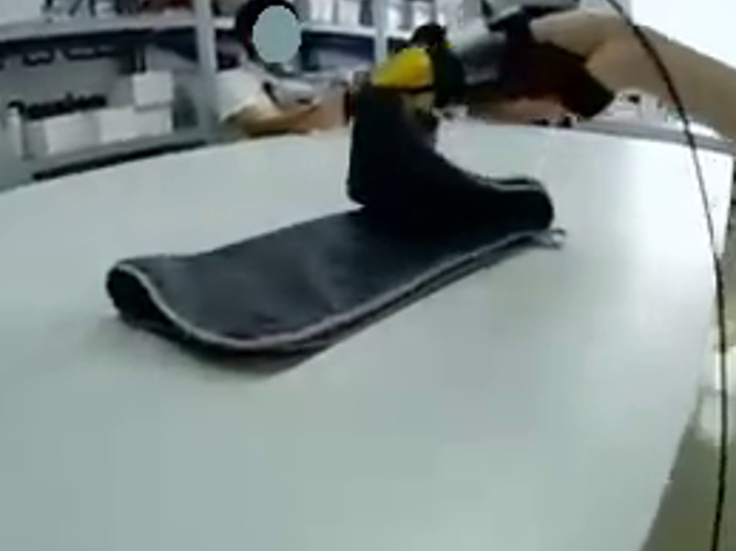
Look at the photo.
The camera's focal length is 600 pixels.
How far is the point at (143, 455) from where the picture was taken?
0.24 m.
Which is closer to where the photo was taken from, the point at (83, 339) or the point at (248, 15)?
The point at (83, 339).
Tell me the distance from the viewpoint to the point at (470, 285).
0.46 m.
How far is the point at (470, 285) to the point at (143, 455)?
0.29 m.
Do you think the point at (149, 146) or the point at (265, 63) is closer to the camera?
The point at (265, 63).
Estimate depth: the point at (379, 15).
3.81 m.
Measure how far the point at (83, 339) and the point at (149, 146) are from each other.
2.27 m.
